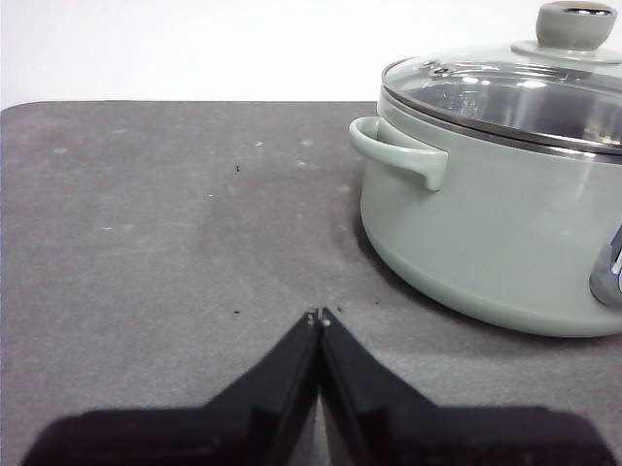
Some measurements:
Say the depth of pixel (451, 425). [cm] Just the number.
5.4

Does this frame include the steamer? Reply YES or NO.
YES

